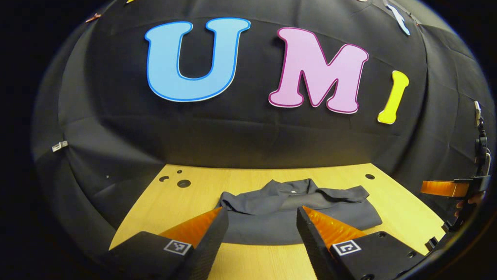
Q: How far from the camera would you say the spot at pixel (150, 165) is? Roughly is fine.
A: Roughly 605 mm.
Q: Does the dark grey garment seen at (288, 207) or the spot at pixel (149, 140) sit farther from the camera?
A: The spot at pixel (149, 140).
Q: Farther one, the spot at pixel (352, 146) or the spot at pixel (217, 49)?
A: The spot at pixel (352, 146).
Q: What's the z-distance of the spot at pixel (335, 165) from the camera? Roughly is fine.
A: Roughly 658 mm.
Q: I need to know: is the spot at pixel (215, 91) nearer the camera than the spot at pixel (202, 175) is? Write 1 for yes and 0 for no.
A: 1
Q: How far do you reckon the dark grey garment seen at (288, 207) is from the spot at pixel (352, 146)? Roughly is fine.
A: Roughly 441 mm.
